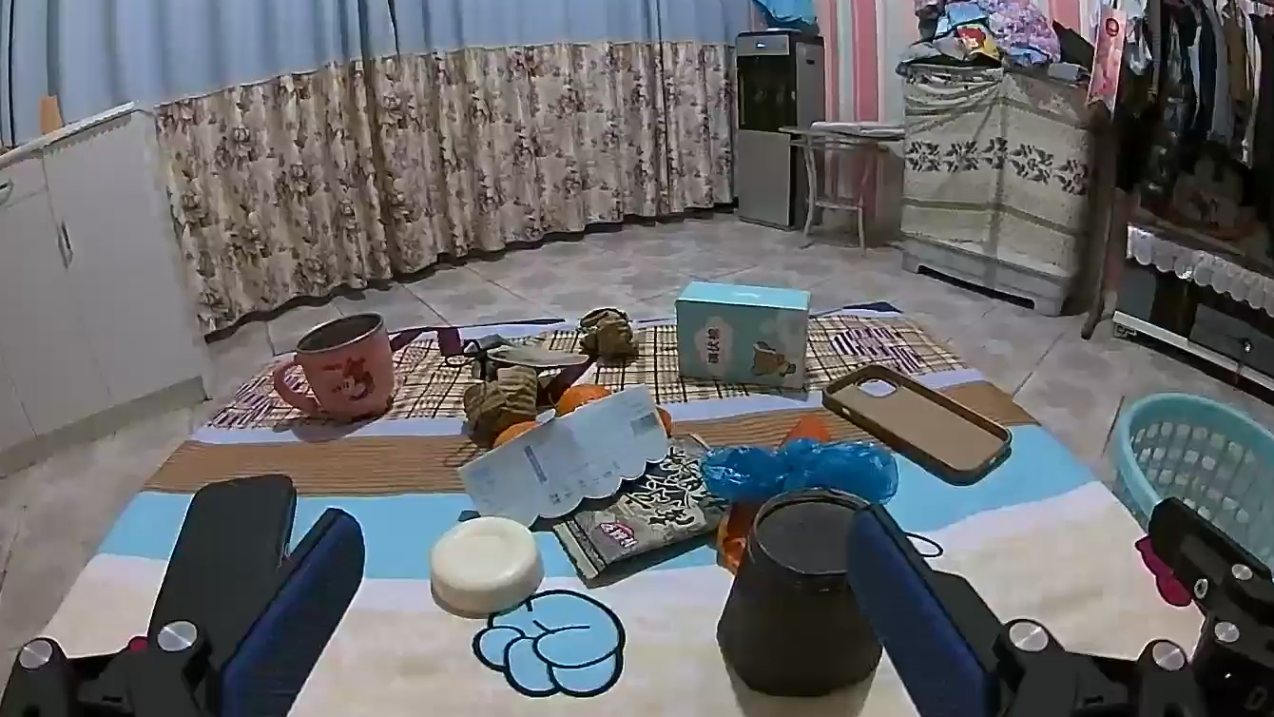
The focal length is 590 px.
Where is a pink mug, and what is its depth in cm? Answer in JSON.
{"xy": [340, 368], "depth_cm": 42.4}
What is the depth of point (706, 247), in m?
2.595
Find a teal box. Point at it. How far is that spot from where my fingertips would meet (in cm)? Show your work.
Where the fingertips would meet: at (599, 503), depth ≈ 13.1 cm
Teal box: at (742, 335), depth ≈ 46.4 cm
Forward = object depth - fingertip depth = 46.4 - 13.1 = 33.3 cm
Right of the fingertips ≈ 11.4 cm
Down from the fingertips ≈ -4.7 cm
Distance = √(forward² + right² + down²) = √(33.3² + 11.4² + (-4.7)²) = 35.5 cm
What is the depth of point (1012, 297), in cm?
187.1
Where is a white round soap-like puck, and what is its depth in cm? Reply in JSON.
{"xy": [488, 565], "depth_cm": 28.3}
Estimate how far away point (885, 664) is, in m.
0.218
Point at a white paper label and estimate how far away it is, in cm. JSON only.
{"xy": [569, 463], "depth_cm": 33.7}
